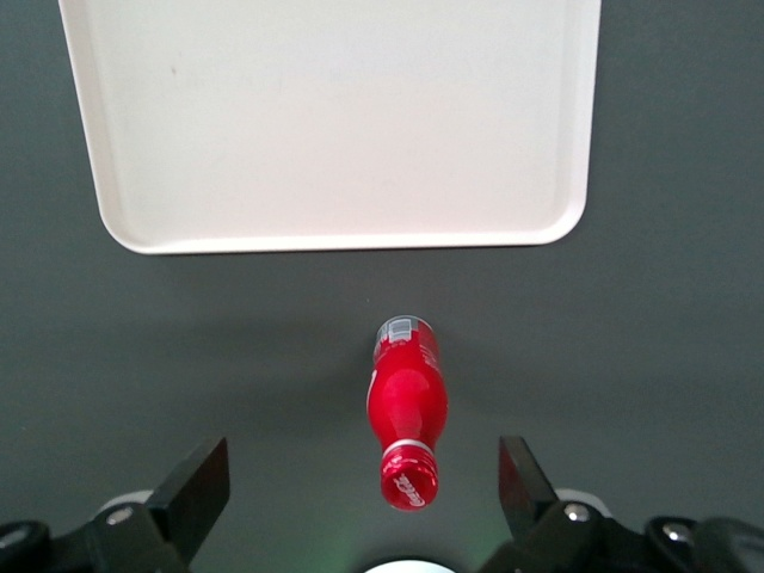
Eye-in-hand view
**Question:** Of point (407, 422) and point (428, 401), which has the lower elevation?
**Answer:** point (428, 401)

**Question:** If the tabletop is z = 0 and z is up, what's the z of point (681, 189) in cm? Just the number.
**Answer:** 0.0

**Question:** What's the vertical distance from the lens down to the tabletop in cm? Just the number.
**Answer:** 37.4

